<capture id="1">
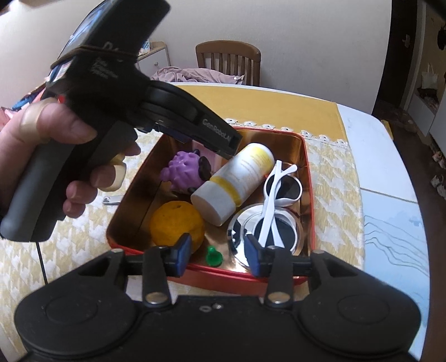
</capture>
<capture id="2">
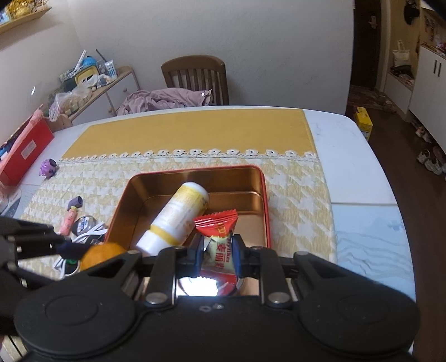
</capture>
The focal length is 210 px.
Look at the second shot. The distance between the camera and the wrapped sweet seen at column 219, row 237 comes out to 136mm.
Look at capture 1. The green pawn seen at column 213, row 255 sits 200mm from the camera.
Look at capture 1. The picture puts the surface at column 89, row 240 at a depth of 235mm.
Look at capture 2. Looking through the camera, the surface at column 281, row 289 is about 61mm away.
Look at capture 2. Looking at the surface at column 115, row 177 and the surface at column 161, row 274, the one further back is the surface at column 115, row 177.
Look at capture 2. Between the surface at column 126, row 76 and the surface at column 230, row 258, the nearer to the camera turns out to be the surface at column 230, row 258.
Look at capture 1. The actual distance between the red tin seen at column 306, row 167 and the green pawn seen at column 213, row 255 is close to 135mm.
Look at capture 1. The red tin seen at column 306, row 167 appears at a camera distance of 209mm.
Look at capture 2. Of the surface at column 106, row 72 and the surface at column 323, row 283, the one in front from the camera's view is the surface at column 323, row 283.
